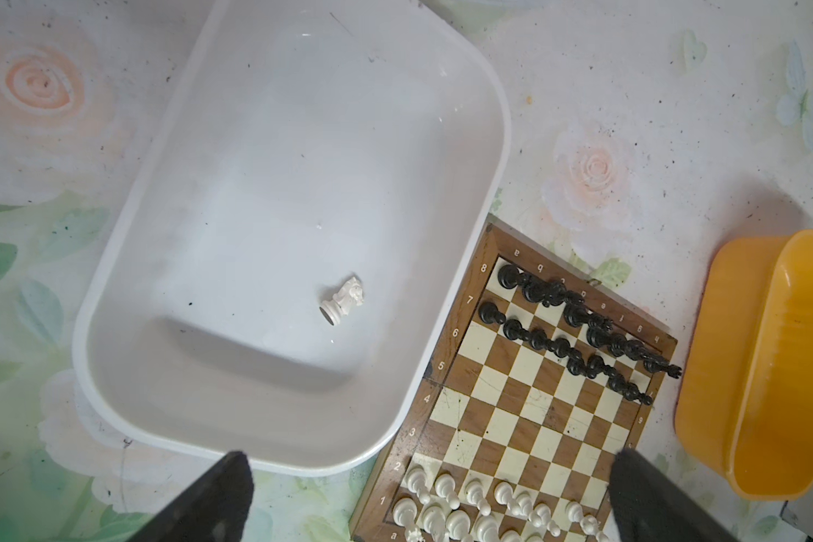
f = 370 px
to reach the white tray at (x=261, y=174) the gripper should move how much each direction in its frame
(Unit: cm) Reply in plain English. Answer: 10.7 centimeters left, 2.9 centimeters up and 17.6 centimeters forward in the gripper frame.
distance left right from fingers to the board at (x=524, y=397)? (Unit: cm) Reply in plain English. Answer: 7.9 centimeters right or so.
Along the direction of approach, how far does the board lie ahead of the tips? (Unit: cm) Reply in plain English. Answer: 16.7 centimeters more.
